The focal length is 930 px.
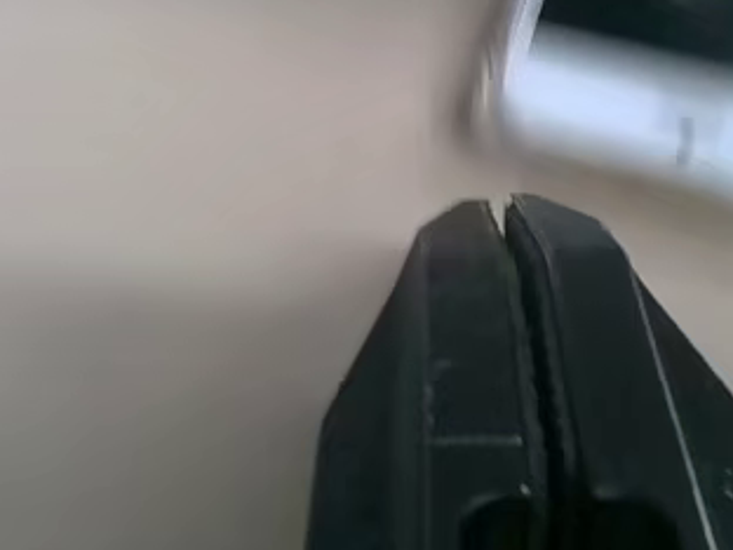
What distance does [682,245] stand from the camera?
0.127 meters

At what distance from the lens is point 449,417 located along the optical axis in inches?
2.53

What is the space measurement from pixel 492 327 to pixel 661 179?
0.231 feet

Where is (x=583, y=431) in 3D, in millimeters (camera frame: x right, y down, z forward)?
(15, 10, 63)

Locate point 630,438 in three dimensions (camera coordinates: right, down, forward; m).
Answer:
(0.018, 0.011, 0.062)

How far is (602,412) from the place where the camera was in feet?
0.209

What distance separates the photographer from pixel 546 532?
0.062 metres

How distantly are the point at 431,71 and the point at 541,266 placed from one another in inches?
2.89

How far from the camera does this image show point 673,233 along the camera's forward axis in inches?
5.01

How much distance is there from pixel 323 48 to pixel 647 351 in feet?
0.296

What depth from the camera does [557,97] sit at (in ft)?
0.436

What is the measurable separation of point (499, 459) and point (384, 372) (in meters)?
0.012

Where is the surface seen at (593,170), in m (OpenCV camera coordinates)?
(0.033, -0.015, 0.132)

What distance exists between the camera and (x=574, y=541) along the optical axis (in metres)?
0.062

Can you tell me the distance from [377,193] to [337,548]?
0.077m

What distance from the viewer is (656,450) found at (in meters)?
0.062

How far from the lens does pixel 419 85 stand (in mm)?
140
